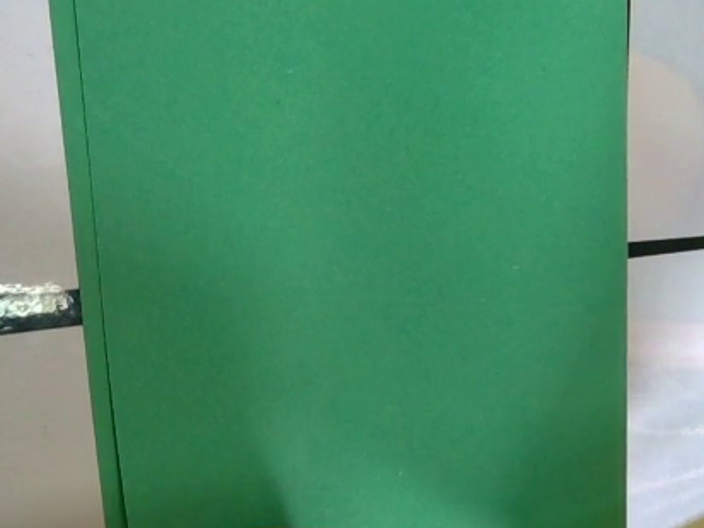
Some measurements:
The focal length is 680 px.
From this vantage point, how far off is point (x=234, y=68)? approx. 0.085 m
Which sits further from the lens, point (x=648, y=174) or point (x=150, y=65)? point (x=648, y=174)
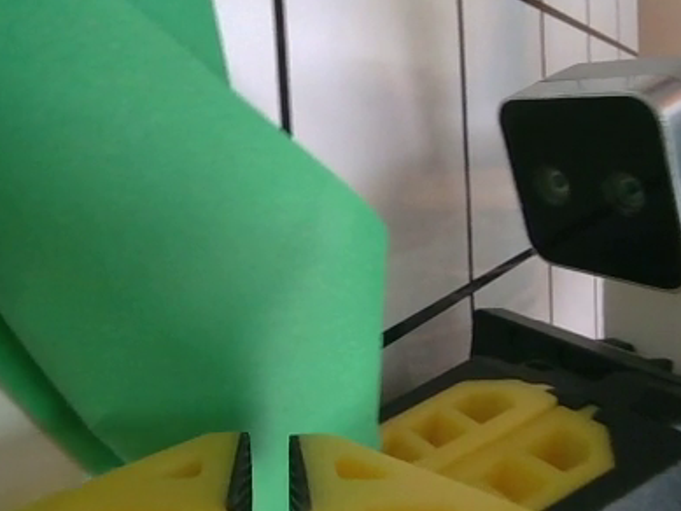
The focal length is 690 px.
From this vantage point, how far off is point (x=32, y=422)? approx. 0.085 m
Which sits further from the lens, point (x=235, y=489) or point (x=531, y=4)? point (x=531, y=4)
